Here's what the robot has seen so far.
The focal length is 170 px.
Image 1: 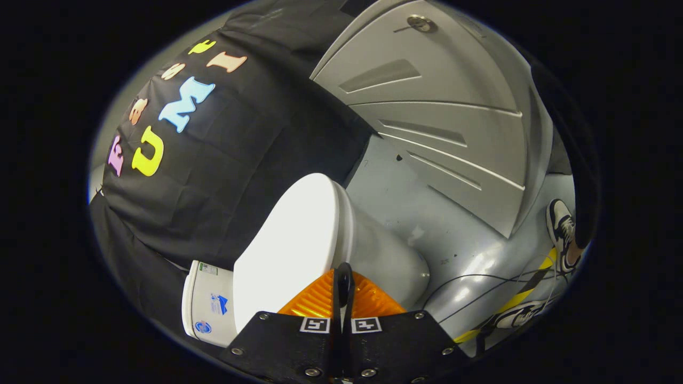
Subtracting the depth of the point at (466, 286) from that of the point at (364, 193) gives 553 mm.
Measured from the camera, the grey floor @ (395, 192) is 727 mm away.
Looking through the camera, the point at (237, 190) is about 829 mm away.
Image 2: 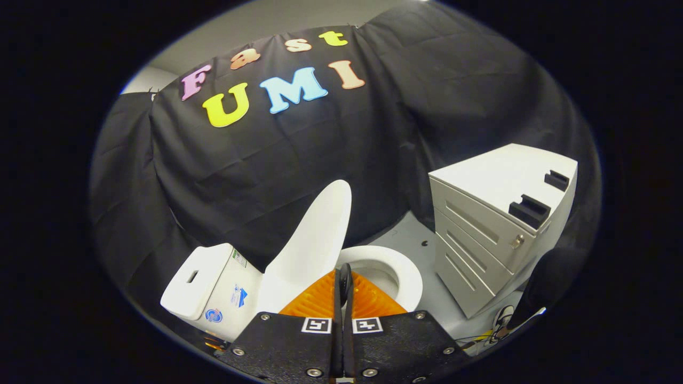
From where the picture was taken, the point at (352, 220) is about 1151 mm away.
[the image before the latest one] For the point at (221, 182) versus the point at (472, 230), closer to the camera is the point at (472, 230).
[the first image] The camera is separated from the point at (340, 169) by 1112 mm.
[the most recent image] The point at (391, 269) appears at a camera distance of 399 mm.
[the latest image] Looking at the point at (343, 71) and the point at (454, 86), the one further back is the point at (343, 71).
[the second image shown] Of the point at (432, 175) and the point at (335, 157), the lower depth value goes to the point at (432, 175).
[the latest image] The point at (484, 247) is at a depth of 297 mm.
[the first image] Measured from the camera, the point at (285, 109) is 802 mm away.
